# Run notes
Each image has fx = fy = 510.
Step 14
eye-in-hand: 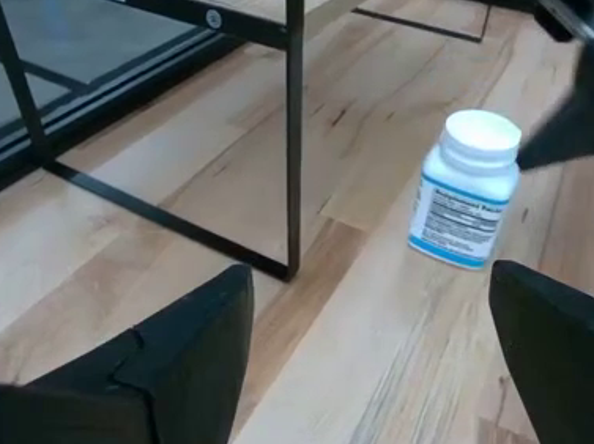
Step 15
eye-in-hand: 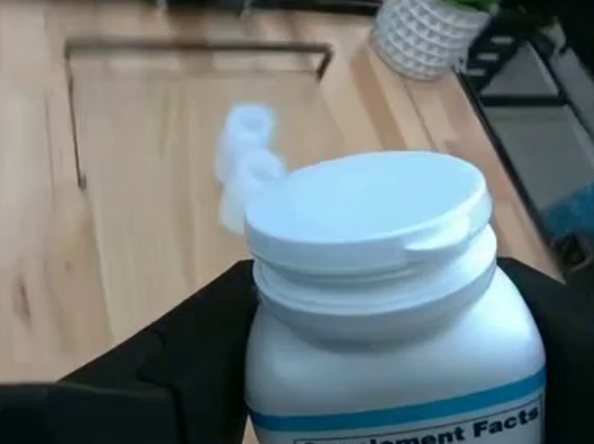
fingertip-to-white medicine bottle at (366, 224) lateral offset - 0.4 centimetres to the left
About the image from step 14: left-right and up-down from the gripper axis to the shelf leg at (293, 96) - 2.4 centimetres to the left; 2.1 centimetres up
